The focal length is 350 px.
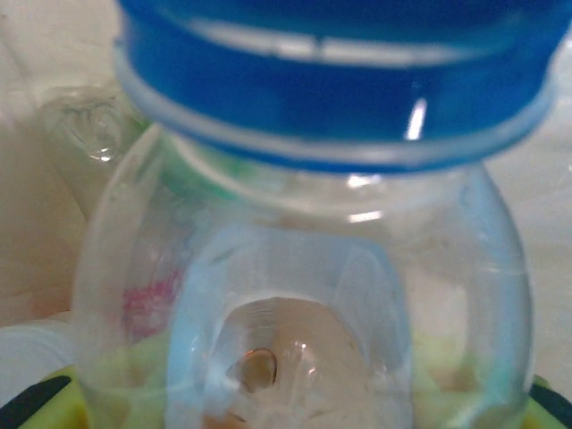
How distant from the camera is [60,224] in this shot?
266 millimetres

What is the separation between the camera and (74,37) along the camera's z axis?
17.1 centimetres

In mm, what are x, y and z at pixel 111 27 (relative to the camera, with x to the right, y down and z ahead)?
(-90, -97, 178)

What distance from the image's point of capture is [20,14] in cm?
14.7

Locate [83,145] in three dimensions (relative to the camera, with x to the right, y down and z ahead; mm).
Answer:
(-124, -42, 212)

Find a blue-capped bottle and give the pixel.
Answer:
(295,267)

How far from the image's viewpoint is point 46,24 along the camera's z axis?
0.516 feet

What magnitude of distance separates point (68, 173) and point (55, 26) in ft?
0.29

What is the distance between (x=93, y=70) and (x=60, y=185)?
91 mm

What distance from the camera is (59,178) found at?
23.6 centimetres

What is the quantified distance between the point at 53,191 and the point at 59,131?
0.06 m

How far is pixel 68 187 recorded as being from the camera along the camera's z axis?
0.745 feet

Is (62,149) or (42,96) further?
(62,149)

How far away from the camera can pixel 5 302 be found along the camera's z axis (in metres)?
0.28

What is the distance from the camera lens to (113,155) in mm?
221

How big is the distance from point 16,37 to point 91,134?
67 mm

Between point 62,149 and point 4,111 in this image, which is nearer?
point 4,111
